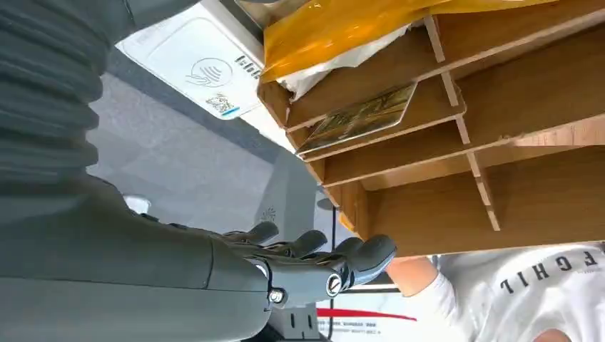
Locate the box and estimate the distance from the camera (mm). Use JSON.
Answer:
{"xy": [499, 179], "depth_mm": 226}

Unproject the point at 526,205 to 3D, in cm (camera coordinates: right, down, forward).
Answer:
(15.3, 2.2, 20.9)

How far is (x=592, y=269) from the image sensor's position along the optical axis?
662 mm

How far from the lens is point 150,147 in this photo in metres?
1.946

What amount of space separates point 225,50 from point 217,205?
273.4 cm

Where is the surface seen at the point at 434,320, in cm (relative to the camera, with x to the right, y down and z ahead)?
(29.0, 32.6, 67.9)

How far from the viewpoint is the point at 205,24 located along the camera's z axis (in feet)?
0.629

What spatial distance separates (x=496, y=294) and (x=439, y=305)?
0.139m

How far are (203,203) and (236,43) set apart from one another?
2.746 meters

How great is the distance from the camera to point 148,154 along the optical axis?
202.6 centimetres

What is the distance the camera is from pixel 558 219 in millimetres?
196

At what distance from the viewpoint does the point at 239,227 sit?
3403 millimetres

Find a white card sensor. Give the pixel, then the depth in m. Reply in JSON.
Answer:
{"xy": [207, 68], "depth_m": 0.226}

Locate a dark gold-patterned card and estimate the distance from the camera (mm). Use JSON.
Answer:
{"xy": [357, 117], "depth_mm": 155}

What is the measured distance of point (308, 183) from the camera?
58.67 inches

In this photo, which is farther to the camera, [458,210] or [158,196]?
[158,196]

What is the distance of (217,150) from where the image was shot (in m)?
1.928

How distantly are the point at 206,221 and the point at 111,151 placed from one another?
57.39 inches

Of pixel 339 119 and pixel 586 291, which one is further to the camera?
pixel 586 291
